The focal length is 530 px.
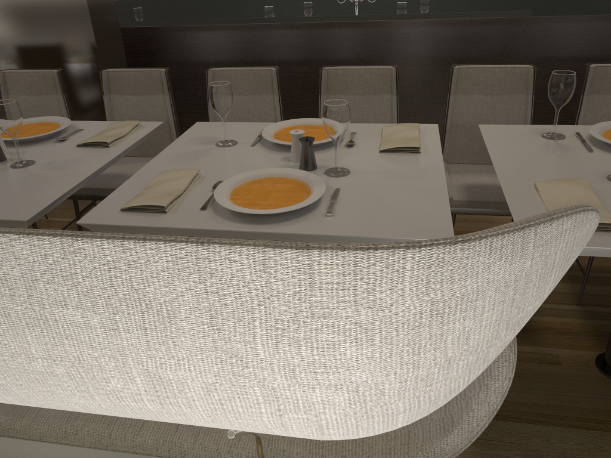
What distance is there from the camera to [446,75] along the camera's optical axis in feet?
11.1

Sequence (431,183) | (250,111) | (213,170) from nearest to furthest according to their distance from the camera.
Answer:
1. (431,183)
2. (213,170)
3. (250,111)

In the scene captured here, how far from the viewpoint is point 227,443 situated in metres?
1.17

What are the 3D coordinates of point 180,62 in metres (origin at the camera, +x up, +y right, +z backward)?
(1.00, -0.87, -3.67)

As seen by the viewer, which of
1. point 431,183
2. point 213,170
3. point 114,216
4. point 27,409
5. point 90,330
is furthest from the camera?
point 213,170

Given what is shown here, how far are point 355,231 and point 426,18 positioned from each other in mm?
2495

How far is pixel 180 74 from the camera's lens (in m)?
3.71

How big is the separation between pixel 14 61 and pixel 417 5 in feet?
12.1

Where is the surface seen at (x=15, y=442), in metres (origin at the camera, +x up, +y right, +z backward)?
(-0.76, -0.93, -1.70)

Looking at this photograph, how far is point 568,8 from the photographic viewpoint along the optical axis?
503 cm

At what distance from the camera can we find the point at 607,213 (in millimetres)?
1313

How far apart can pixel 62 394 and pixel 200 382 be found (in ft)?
0.82

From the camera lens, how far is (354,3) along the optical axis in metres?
5.36

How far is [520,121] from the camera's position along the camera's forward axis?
240 centimetres

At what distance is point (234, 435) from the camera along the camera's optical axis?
2.82 feet

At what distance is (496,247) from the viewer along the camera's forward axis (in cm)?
63

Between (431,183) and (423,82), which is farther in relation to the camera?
(423,82)

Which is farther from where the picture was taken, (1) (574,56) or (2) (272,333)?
(1) (574,56)

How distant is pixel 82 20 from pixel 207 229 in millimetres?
2268

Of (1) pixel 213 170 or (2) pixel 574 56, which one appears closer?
(1) pixel 213 170

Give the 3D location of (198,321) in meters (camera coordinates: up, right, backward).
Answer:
(-0.15, -0.14, -0.68)

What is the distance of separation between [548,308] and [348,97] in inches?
50.3

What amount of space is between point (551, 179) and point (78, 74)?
9.12 feet
